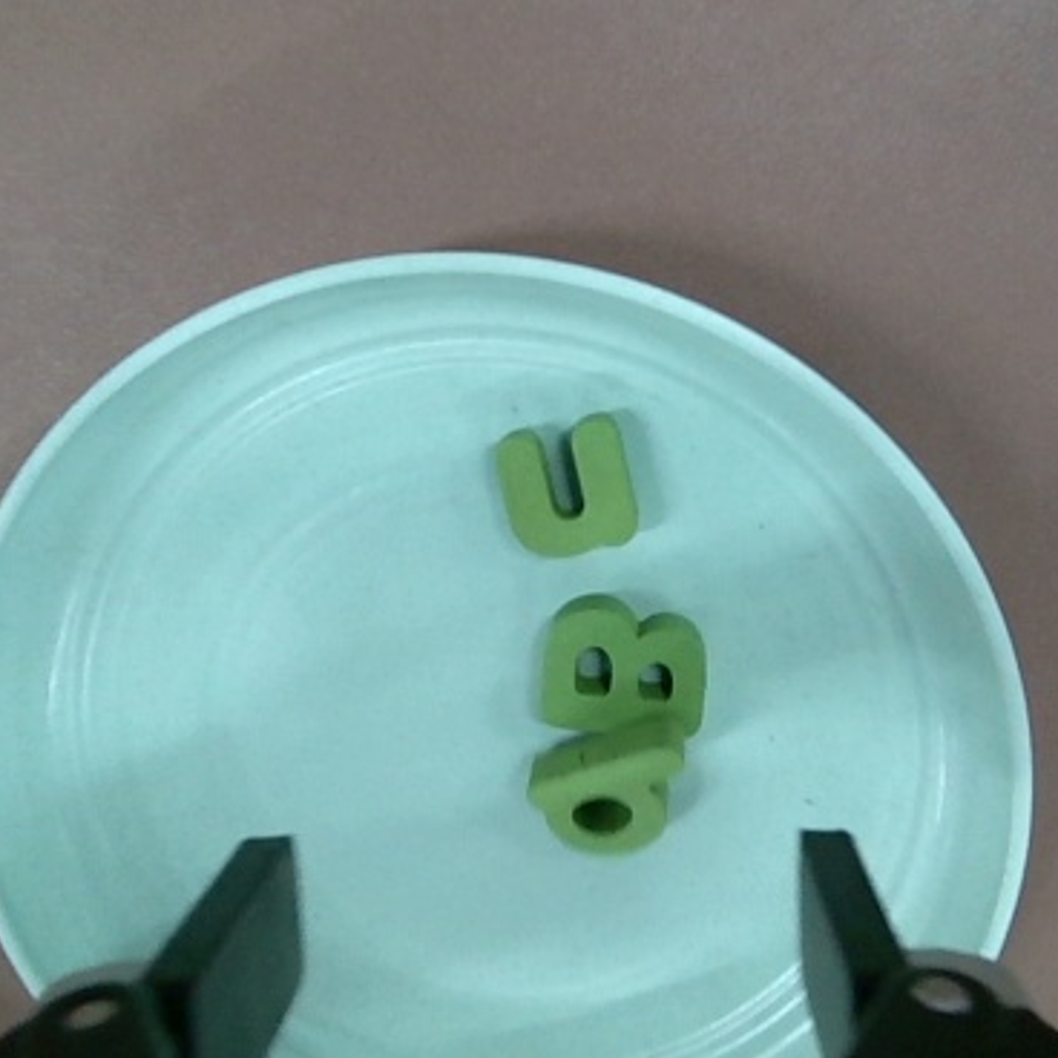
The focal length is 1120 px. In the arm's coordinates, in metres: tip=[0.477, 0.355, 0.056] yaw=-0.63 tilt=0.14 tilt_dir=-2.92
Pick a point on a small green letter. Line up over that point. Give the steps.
Small green letter: at (579, 518)
Spot straight below the gripper: (585, 723)
Gap right in the image ≈ 0.000 m
Gap up in the image ≈ 0.039 m
Image right, in the arm's axes = (cos(yaw), sin(yaw)) = (cos(-0.63), sin(-0.63)) = (0.808, -0.589)
Image up, in the arm's axes = (-sin(yaw), cos(yaw)) = (0.589, 0.808)
Move = gap right * image right + gap up * image up = 0.000 * (0.808, -0.589) + 0.039 * (0.589, 0.808) = (0.023, 0.032) m
Target = tip + move = (0.477, 0.355) + (0.023, 0.032) = (0.500, 0.387) m
Distance to move = sqrt(0.023^2 + 0.032^2) = 0.039 m
Lined up before the move (within 0.02 m)? 0.039 >= 0.02, so no
